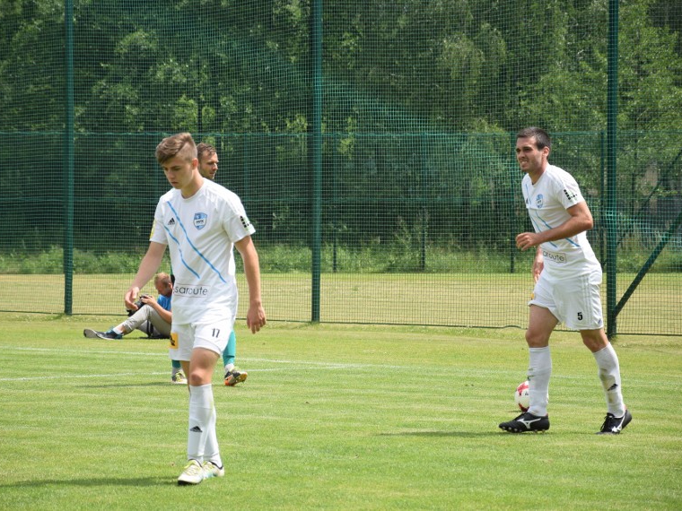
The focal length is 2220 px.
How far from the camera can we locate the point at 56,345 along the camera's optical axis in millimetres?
30383

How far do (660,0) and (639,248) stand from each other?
2818cm

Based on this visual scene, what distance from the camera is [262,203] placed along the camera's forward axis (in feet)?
169

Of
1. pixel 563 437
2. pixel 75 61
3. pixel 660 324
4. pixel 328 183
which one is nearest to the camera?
pixel 563 437

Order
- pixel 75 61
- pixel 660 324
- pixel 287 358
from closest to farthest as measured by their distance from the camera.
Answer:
1. pixel 287 358
2. pixel 660 324
3. pixel 75 61

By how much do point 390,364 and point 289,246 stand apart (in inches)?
951

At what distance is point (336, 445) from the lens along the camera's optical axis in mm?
15008

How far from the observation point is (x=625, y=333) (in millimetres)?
33183

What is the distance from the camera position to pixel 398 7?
62.1 m

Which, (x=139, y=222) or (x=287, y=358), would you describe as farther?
(x=139, y=222)

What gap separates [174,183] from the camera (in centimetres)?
1318

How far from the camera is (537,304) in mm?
16978

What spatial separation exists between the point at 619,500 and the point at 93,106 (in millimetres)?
54879

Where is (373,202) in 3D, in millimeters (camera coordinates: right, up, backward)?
(765, 1247, -51849)

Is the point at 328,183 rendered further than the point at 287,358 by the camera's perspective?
Yes

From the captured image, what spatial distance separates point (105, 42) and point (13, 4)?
42.3 ft

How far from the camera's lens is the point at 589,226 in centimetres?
1601

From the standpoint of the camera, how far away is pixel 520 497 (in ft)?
38.4

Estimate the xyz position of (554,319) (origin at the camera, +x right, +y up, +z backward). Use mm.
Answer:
(1622, -488, -16901)

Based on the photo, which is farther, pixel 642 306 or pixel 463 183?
pixel 463 183

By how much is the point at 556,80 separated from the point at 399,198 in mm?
9283

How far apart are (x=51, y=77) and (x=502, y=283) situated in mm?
20626

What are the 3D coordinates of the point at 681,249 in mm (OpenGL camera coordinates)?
(6918, 119, -45137)
